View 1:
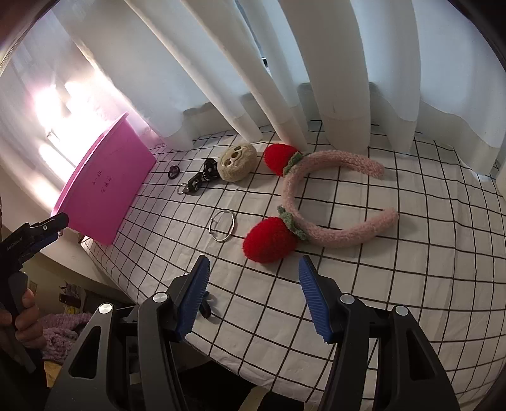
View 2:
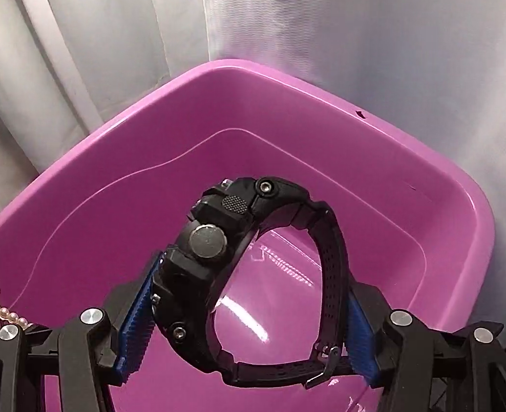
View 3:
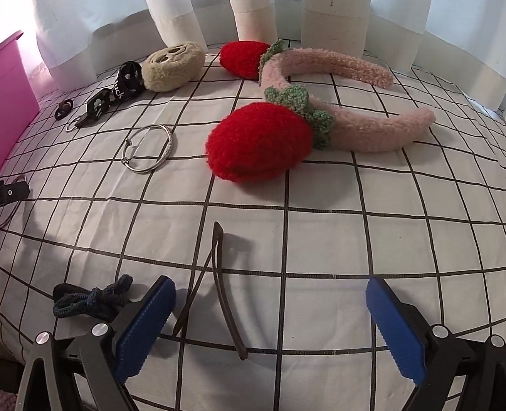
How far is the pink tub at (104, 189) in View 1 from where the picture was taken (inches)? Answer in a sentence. The estimated depth of the pink tub at (104, 189) in View 1 from the camera is 14.9 inches.
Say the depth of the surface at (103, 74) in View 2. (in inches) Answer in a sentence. The surface at (103, 74) in View 2 lies at roughly 14.2 inches from the camera.
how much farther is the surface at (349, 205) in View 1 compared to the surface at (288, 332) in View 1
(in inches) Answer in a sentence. Relative to the surface at (288, 332) in View 1, the surface at (349, 205) in View 1 is further back by 2.0 inches.
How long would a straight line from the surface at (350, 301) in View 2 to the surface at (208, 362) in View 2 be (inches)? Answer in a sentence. The distance of the surface at (350, 301) in View 2 from the surface at (208, 362) in View 2 is about 1.9 inches.
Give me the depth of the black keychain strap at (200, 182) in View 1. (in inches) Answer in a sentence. The black keychain strap at (200, 182) in View 1 sits 14.4 inches from the camera.
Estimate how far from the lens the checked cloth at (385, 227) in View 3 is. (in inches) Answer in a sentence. From where the picture was taken, the checked cloth at (385, 227) in View 3 is about 4.9 inches away.
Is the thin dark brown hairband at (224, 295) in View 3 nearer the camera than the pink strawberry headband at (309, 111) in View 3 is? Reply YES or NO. YES
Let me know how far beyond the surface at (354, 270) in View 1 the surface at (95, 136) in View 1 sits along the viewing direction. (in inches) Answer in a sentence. The front-to-back separation from the surface at (354, 270) in View 1 back to the surface at (95, 136) in View 1 is 14.0 inches.
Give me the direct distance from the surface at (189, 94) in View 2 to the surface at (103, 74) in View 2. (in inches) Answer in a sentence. The estimated distance from the surface at (103, 74) in View 2 to the surface at (189, 94) in View 2 is 9.1 inches.
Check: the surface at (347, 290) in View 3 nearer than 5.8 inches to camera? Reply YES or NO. YES
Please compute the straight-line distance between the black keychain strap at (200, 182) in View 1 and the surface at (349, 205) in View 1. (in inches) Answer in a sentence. The estimated distance from the surface at (349, 205) in View 1 to the black keychain strap at (200, 182) in View 1 is 10.7 inches.
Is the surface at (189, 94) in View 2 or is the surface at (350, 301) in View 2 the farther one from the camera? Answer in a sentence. Between the surface at (189, 94) in View 2 and the surface at (350, 301) in View 2, the greater distance from the camera belongs to the surface at (189, 94) in View 2.
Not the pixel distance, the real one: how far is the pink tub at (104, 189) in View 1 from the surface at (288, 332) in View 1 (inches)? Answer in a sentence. The vector from the pink tub at (104, 189) in View 1 to the surface at (288, 332) in View 1 has a length of 19.4 inches.
